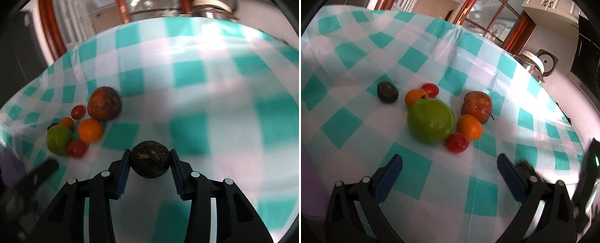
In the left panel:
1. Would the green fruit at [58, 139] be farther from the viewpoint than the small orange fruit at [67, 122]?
no
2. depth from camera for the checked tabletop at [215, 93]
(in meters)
I'd estimate 0.132 m.
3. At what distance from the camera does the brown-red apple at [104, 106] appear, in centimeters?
17.6 cm, roughly.
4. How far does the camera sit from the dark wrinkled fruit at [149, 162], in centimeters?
The camera is 10.3 cm from the dark wrinkled fruit at [149, 162].
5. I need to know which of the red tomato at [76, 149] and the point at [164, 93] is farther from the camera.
The point at [164, 93].
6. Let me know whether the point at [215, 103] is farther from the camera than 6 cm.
yes
